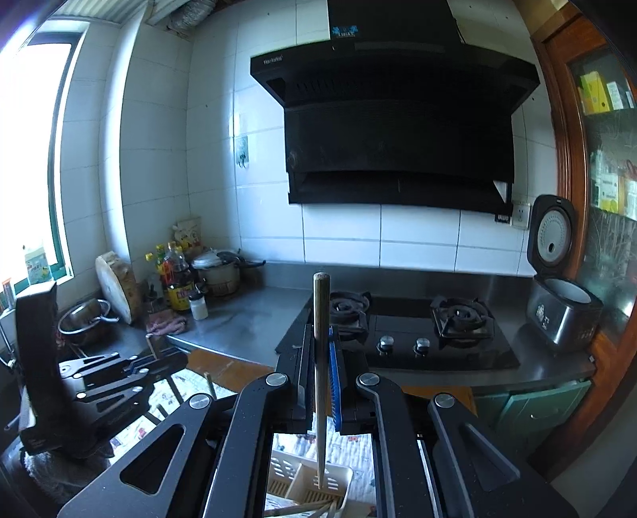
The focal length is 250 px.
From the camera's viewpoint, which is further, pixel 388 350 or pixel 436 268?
pixel 436 268

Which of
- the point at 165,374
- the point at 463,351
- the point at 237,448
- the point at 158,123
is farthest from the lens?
the point at 158,123

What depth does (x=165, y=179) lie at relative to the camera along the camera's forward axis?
974 millimetres

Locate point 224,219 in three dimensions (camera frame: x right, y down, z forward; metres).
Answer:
(-0.460, -0.257, 1.139)

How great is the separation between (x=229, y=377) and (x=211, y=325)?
32.0 centimetres

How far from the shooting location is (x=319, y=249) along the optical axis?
105.7cm

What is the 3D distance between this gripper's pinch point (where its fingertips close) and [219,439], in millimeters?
77

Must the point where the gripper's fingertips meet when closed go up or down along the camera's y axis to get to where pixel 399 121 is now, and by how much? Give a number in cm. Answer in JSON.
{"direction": "up", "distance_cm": 56.0}

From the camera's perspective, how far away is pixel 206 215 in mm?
1160

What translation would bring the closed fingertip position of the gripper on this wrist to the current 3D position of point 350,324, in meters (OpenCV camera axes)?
(0.104, 0.136, 0.649)

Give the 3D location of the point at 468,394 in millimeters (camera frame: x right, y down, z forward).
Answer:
(357, 291, 447)

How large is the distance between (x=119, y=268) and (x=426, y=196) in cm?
116.6

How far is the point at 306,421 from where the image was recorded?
0.218ft

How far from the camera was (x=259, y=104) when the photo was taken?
896mm

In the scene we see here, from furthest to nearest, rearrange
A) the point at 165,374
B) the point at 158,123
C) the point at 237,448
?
the point at 158,123, the point at 165,374, the point at 237,448

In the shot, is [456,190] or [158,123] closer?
[456,190]

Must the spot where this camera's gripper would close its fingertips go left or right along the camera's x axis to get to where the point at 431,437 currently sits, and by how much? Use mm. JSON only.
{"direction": "right", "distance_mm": 36}

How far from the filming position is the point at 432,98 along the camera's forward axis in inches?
24.59

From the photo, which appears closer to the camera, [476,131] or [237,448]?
[237,448]

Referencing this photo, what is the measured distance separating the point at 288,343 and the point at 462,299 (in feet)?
2.117

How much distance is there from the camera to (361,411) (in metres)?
0.070

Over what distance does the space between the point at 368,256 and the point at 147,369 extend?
93.0 centimetres

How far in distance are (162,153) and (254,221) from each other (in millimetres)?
604

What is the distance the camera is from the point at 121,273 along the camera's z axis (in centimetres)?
68.1

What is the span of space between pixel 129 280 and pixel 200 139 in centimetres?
78.8

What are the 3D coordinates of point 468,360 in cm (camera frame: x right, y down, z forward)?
(43.6, 25.5, 57.9)

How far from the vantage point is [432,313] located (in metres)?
0.825
